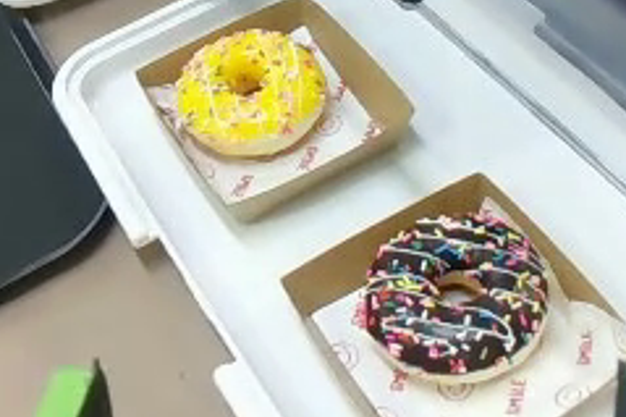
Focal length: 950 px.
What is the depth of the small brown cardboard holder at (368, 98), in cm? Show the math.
True span ≈ 13.2 cm
Opposite edges: (181, 151), (367, 54)
Span in the image = √((367 − 181)² + (151 − 54)²) = 210 px
Depth = focal length × true span / span in the image = 950 × 13.2 / 210 = 59.7 cm
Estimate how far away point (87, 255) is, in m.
0.548
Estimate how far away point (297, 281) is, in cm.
48.3
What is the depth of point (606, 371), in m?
0.438
